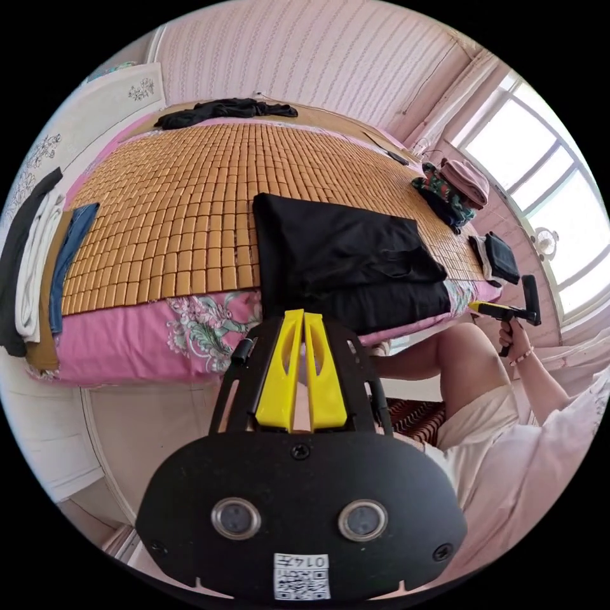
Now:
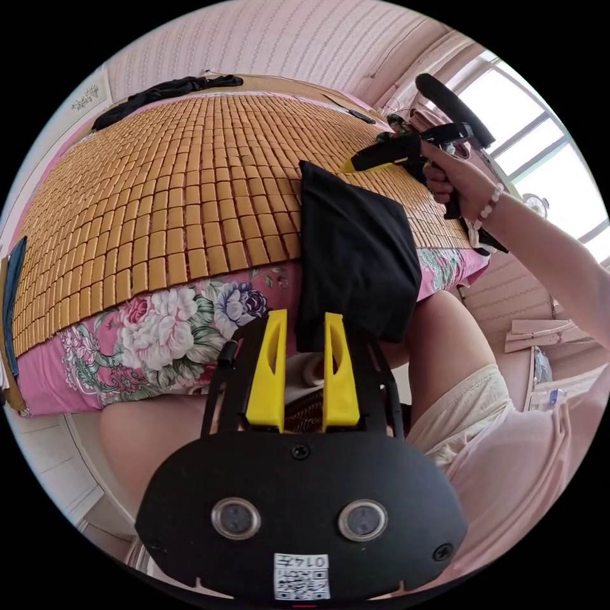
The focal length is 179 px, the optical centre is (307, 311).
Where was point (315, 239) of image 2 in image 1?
[384, 268]
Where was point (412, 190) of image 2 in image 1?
[439, 232]
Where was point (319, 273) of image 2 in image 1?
[387, 290]
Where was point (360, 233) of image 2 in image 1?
[408, 267]
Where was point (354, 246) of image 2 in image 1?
[405, 275]
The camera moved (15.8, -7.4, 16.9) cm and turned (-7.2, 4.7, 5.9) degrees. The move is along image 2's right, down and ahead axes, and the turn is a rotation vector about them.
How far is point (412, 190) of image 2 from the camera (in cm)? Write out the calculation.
Same point in image 1: (439, 232)
Lens distortion: too large to triangulate
Depth by eye: about 61.5 cm
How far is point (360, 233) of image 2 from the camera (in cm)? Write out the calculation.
Same point in image 1: (408, 267)
Lens distortion: too large to triangulate
Depth by eye: about 37.2 cm
